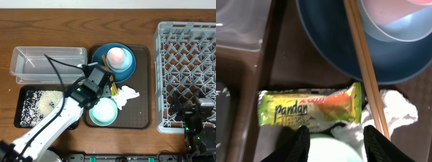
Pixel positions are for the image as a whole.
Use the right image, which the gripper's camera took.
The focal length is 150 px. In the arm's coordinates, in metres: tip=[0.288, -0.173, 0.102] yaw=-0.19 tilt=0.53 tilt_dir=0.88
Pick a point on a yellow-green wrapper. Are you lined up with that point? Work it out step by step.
Yellow-green wrapper: at (309, 109)
Where the gripper would land: (313, 107)
Gap right in the image: about -0.004 m
Gap up in the image: about -0.004 m
Image right, in the arm's axes = (cos(yaw), sin(yaw)) = (cos(-0.19), sin(-0.19)) = (0.982, -0.189)
Image up, in the arm's axes = (-sin(yaw), cos(yaw)) = (0.189, 0.982)
Move = gap right * image right + gap up * image up = -0.004 * (0.982, -0.189) + (-0.004) * (0.189, 0.982) = (-0.005, -0.003) m
New position = tip + move = (0.288, -0.173) + (-0.005, -0.003) = (0.283, -0.176) m
Length of the move = sqrt((-0.005)^2 + (-0.003)^2) = 0.006 m
Lined up (within 0.02 m)? 0.006 < 0.02, so yes
